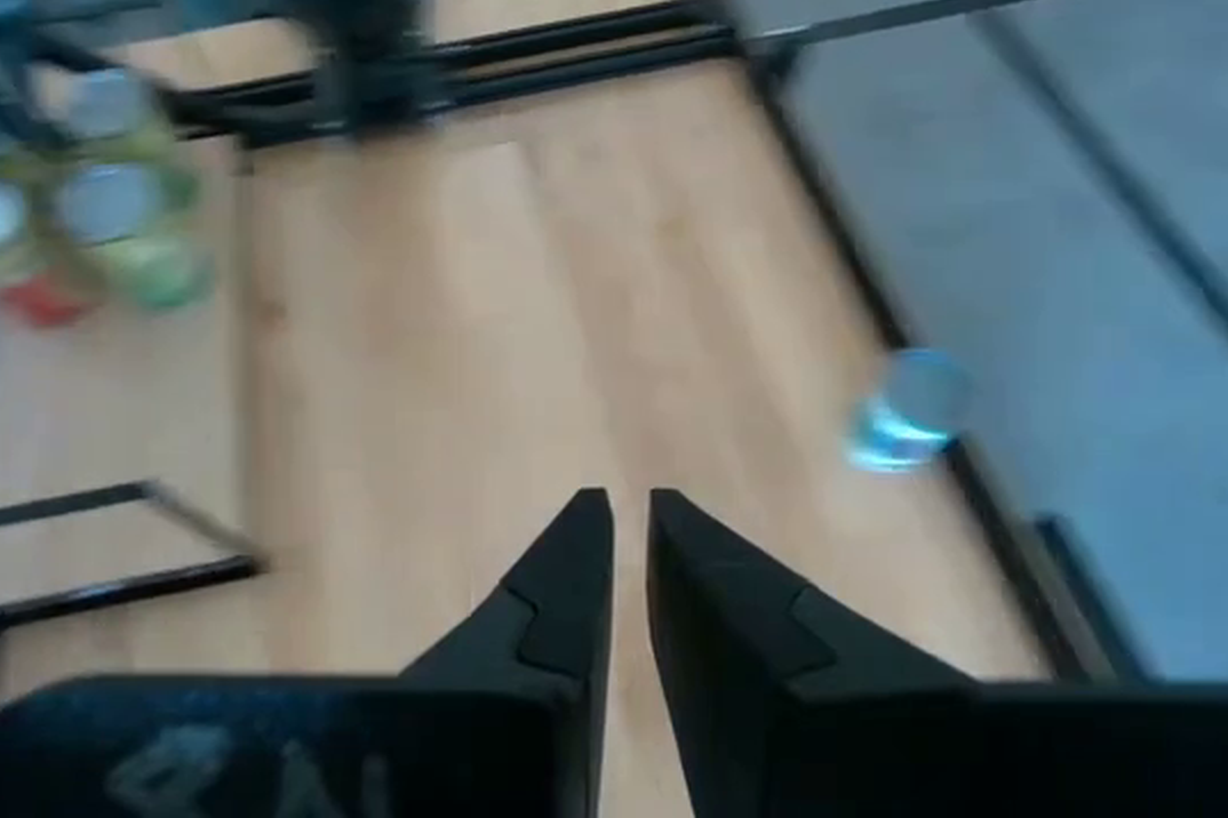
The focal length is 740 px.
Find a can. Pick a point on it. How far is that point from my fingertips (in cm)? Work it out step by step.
Where the fingertips would meet: pixel (616, 528), depth ≈ 10.9 cm
Can: pixel (115, 215), depth ≈ 51.7 cm
Forward = object depth - fingertip depth = 51.7 - 10.9 = 40.8 cm
Right of the fingertips ≈ -31.2 cm
Down from the fingertips ≈ -15.0 cm
Distance = sqrt(forward^2 + right^2 + down^2) = sqrt(40.8^2 + (-31.2)^2 + (-15.0)^2) = 53.5 cm
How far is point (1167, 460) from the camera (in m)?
1.46
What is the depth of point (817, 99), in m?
1.90
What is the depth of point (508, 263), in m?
0.66
